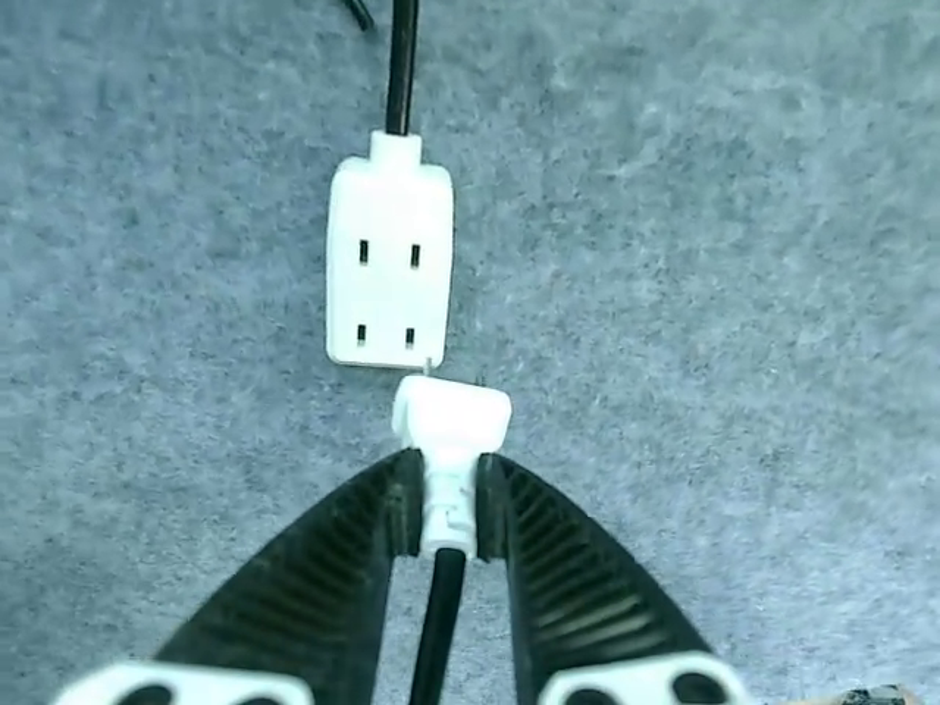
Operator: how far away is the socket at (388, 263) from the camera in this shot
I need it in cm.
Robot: 15.8 cm
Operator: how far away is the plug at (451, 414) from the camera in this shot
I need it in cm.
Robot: 13.9 cm
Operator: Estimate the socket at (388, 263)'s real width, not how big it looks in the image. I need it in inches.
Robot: 1.2 in
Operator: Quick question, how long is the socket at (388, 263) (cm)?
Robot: 5.6 cm
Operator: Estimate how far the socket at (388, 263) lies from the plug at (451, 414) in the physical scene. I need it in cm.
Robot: 4.3 cm
